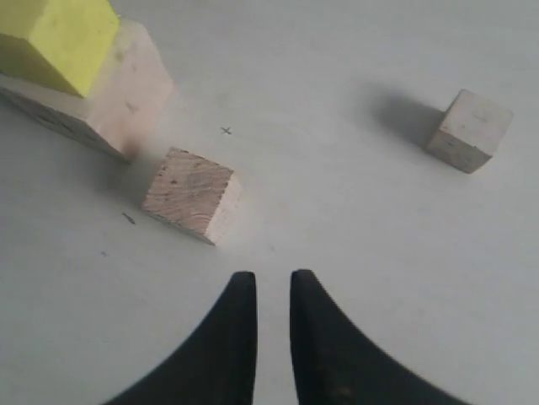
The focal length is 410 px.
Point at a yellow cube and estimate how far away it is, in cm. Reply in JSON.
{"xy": [55, 41], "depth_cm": 23.3}
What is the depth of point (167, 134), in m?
0.35
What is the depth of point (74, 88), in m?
0.26
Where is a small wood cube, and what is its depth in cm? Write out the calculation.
Position in the image: (194, 193)
Edge pixels: (179, 227), (211, 161)
Apparent size = √((211 − 179)² + (227 − 161)²) = 73 px
Real size ≈ 5.0 cm
Distance from the camera = focal length × real size / apparent size = 410 × 5.0 / 73 = 28.1 cm
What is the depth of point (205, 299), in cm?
31.0
